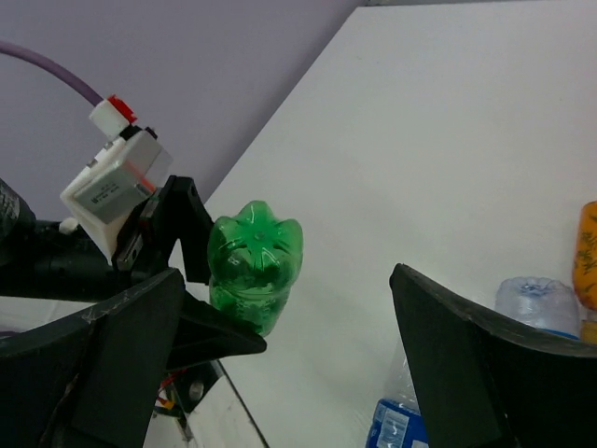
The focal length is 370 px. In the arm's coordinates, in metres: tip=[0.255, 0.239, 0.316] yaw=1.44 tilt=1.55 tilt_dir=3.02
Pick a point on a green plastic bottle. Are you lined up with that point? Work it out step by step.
Green plastic bottle: pixel (254, 247)
Going straight down, the gripper lands at: (474, 408)
Offset right in the image ≈ -0.047 m
Offset up in the image ≈ 0.050 m
Image right, in the arm's axes = (cos(yaw), sin(yaw)) = (cos(1.44), sin(1.44)) = (0.130, 0.991)
Image up, in the arm's axes = (-sin(yaw), cos(yaw)) = (-0.991, 0.130)
Move = offset right × image right + offset up × image up = -0.047 × (0.130, 0.991) + 0.050 × (-0.991, 0.130) = (-0.056, -0.040) m
Goal = tip + move = (0.255, 0.239) + (-0.056, -0.040) = (0.199, 0.199) m
Length of the move = √((-0.056)² + (-0.040)²) = 0.069 m
Lined up (within 0.02 m)? 0.069 ≥ 0.02, so no
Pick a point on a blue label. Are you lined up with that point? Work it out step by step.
Blue label: pixel (396, 427)
Going straight down, the gripper lands at: (474, 408)
Offset right in the image ≈ -0.057 m
Offset up in the image ≈ -0.016 m
Image right, in the arm's axes = (cos(yaw), sin(yaw)) = (cos(1.44), sin(1.44)) = (0.130, 0.991)
Image up, in the arm's axes = (-sin(yaw), cos(yaw)) = (-0.991, 0.130)
Move = offset right × image right + offset up × image up = -0.057 × (0.130, 0.991) + (-0.016) × (-0.991, 0.130) = (0.008, -0.059) m
Goal = tip + move = (0.255, 0.239) + (0.008, -0.059) = (0.263, 0.180) m
Length of the move = √(0.008² + (-0.059)²) = 0.060 m
Lined up (within 0.02 m)? 0.060 ≥ 0.02, so no
